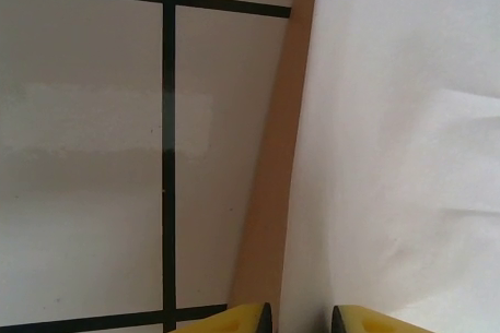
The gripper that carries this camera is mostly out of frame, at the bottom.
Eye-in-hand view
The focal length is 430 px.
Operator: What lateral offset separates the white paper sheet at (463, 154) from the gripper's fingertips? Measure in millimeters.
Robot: 66mm right.
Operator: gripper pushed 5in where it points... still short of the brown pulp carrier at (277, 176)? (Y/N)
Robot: N.
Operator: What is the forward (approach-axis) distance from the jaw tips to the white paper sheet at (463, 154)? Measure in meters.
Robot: 0.091m.
